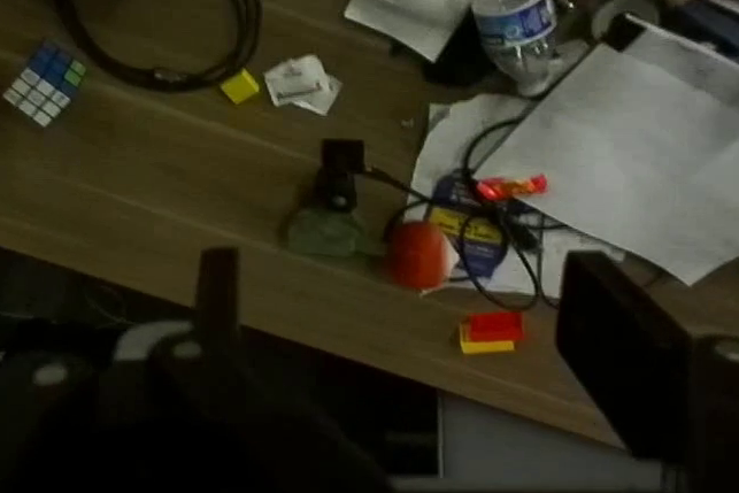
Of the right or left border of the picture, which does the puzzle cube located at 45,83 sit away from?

right

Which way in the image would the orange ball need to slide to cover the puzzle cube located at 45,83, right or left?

left

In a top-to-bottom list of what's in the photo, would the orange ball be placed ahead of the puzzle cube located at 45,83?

no

